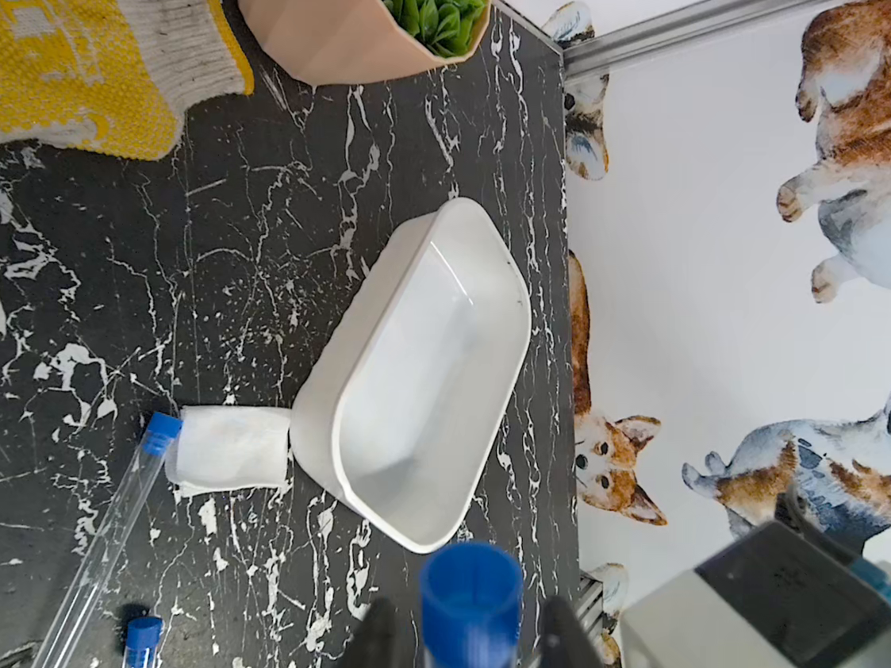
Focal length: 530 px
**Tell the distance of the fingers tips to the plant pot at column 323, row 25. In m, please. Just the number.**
0.310

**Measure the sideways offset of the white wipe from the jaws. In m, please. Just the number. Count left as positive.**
0.147

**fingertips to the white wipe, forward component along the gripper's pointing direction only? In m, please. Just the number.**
0.192

